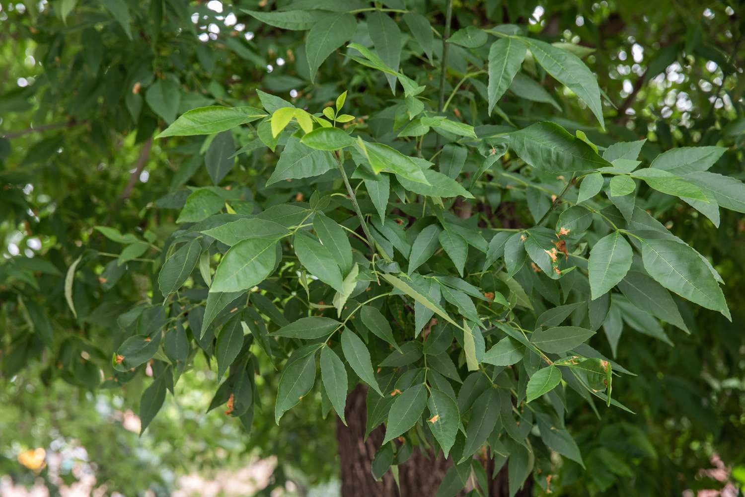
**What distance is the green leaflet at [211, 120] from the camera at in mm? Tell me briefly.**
766 mm.

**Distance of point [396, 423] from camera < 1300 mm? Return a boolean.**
true

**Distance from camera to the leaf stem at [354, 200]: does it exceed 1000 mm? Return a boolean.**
false

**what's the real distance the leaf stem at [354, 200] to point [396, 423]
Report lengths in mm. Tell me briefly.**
Close to 188 mm.

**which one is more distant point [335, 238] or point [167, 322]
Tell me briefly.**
Farther: point [167, 322]

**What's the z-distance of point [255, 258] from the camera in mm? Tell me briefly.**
Depth: 742 mm.

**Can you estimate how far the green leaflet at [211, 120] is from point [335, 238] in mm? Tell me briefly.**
That's roughly 126 mm.

